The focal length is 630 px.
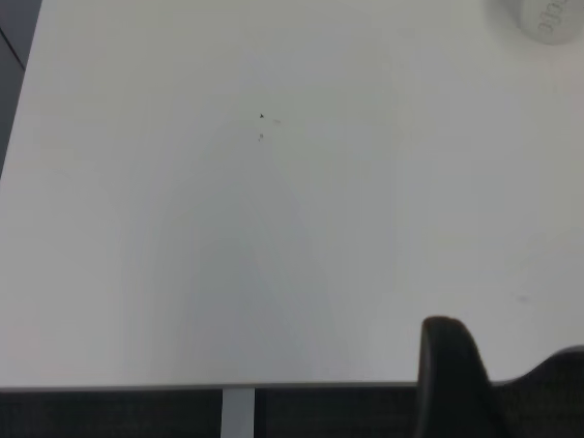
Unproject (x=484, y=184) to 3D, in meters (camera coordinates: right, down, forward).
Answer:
(0.159, -0.028, 0.522)

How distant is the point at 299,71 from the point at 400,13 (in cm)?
11.7

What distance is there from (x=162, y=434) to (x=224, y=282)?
0.958m

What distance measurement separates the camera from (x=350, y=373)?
1.509ft

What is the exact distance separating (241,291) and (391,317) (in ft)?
0.383

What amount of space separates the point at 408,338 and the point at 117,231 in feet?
0.807

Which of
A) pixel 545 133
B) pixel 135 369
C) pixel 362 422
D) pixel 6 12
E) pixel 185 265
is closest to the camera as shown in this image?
pixel 135 369

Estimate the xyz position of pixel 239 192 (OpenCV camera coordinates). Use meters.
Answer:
(-0.044, -0.023, 0.531)

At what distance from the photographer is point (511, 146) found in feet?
1.763

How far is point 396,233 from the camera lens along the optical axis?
0.507 metres

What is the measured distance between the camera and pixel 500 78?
0.570m

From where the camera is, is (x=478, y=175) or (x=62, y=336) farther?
(x=478, y=175)

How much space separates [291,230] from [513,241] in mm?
176

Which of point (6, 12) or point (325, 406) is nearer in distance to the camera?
point (6, 12)

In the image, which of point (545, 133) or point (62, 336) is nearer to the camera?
point (62, 336)

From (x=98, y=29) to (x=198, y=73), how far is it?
11.2cm

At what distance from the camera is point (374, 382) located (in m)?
0.458

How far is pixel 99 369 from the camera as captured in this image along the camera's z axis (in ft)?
1.545

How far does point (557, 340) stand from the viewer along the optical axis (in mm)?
463

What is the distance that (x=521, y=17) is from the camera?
59.1 centimetres

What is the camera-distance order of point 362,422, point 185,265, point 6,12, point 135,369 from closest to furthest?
point 135,369
point 185,265
point 6,12
point 362,422

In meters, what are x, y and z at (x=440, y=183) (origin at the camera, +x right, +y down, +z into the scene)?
(0.124, -0.029, 0.525)

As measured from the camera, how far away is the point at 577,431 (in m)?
1.275
